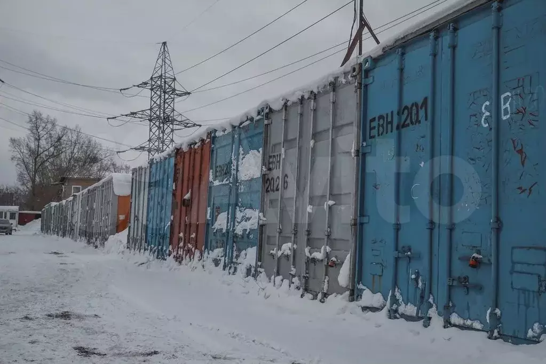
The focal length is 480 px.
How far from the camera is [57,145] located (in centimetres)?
6619

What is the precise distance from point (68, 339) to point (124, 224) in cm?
1738

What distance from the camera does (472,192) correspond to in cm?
491

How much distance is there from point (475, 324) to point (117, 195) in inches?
768

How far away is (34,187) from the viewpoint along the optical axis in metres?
66.8

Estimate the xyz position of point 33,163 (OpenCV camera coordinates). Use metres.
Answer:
(-32.11, -2.54, 64.94)

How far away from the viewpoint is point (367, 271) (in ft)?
20.6

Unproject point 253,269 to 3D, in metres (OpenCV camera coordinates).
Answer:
(-0.35, 1.61, 8.94)

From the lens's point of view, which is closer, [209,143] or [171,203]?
[209,143]

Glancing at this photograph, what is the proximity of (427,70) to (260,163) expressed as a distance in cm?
419

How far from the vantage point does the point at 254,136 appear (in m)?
9.59

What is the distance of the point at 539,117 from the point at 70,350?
495cm

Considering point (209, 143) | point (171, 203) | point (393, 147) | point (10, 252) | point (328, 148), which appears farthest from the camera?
point (10, 252)

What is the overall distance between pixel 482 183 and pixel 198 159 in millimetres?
8534

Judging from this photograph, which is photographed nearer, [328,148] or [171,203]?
[328,148]

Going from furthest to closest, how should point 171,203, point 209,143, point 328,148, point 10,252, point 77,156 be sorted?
point 77,156
point 10,252
point 171,203
point 209,143
point 328,148

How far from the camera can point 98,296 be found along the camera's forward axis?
28.1 feet

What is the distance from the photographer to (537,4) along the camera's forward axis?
14.6 ft

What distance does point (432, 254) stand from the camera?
207 inches

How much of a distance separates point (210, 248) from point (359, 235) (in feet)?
17.2

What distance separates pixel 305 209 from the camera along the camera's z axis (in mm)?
7582

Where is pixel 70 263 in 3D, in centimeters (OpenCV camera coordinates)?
(-619, 250, 1480)

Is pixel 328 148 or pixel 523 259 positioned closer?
pixel 523 259
